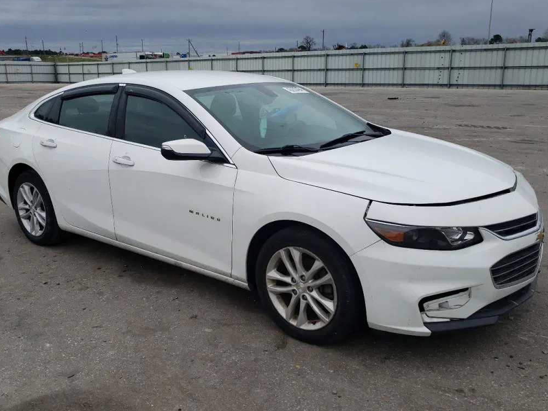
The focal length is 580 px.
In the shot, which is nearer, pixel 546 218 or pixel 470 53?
pixel 546 218

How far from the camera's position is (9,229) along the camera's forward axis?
234 inches

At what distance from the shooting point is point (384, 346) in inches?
140

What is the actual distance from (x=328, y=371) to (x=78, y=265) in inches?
103

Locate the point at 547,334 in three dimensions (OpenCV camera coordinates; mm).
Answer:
(1709, 809, 3658)

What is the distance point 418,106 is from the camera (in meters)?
20.7

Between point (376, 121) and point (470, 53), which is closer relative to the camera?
point (376, 121)

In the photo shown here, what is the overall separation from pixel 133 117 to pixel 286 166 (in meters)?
1.54

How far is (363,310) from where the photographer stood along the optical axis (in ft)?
10.9

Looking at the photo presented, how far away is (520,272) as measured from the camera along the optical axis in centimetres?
336

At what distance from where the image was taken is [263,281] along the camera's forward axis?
3.64 m

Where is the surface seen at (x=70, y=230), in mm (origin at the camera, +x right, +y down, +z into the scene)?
(-1772, 216, 4978)

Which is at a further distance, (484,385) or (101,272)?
(101,272)

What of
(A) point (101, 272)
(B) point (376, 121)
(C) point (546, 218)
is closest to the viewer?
(A) point (101, 272)

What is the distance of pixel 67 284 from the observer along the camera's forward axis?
452 cm

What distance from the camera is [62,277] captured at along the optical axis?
4656mm

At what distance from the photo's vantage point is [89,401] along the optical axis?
3.01 metres

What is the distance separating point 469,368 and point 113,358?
207cm

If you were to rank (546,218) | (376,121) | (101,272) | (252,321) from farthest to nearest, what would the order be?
(376,121), (546,218), (101,272), (252,321)

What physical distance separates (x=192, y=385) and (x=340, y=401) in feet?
2.65

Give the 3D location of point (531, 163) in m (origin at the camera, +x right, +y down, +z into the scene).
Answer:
(3.98, -0.65, 9.04)

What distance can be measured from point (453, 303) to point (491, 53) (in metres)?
35.4

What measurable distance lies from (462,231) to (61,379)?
2.36 meters
